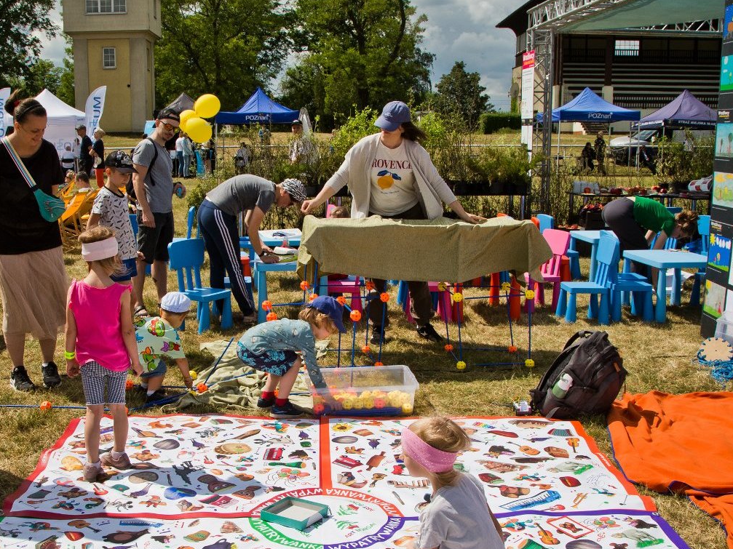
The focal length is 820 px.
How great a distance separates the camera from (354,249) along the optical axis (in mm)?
6450

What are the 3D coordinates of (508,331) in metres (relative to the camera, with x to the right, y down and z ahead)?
(1.33, 0.54, 7.84)

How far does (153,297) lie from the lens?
883 cm

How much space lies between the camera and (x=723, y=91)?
24.0 ft

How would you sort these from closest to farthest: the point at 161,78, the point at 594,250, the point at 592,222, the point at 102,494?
the point at 102,494
the point at 594,250
the point at 592,222
the point at 161,78

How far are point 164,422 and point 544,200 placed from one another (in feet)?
29.1

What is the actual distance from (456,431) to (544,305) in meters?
6.09

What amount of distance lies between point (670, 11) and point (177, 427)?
10.5 m

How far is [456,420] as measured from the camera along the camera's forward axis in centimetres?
537

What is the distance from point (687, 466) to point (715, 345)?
2227 millimetres

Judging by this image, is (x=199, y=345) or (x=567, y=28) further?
(x=567, y=28)

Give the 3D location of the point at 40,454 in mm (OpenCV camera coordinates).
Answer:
(-1895, 1044, 4607)

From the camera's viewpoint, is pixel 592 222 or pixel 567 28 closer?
pixel 592 222

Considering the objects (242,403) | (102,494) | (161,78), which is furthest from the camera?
(161,78)

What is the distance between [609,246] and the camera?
8053 millimetres

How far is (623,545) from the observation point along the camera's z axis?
3724 mm

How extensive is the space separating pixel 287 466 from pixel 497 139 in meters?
14.8

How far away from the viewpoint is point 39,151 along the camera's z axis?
212 inches

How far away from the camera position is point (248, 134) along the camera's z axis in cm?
1580

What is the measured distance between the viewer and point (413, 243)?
6.45 m

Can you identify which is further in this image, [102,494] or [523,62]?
[523,62]

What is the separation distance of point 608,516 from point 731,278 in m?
3.87

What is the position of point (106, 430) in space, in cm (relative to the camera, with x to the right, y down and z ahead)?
(-160, 96, 493)
